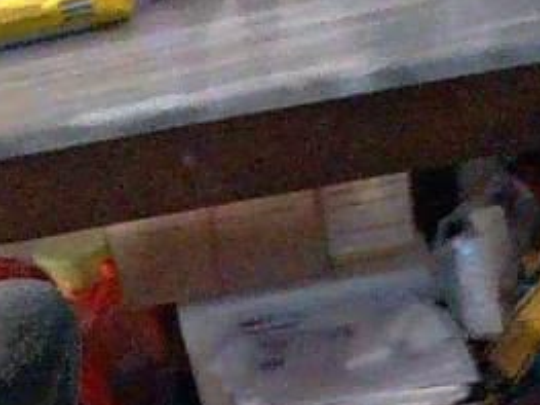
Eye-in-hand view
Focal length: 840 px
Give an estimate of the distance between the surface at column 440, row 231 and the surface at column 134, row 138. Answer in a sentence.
The actual distance between the surface at column 440, row 231 and the surface at column 134, row 138 is close to 666 mm.
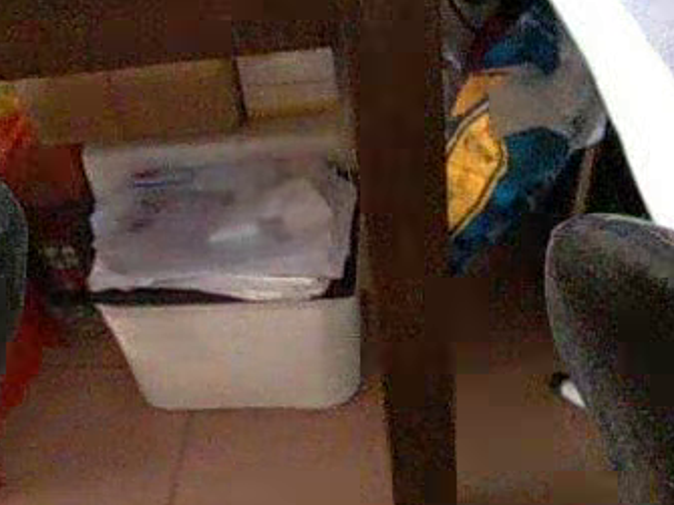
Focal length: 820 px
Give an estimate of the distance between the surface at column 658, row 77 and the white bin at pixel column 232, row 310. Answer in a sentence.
The actual distance between the surface at column 658, row 77 and the white bin at pixel column 232, row 310 is close to 715 mm.
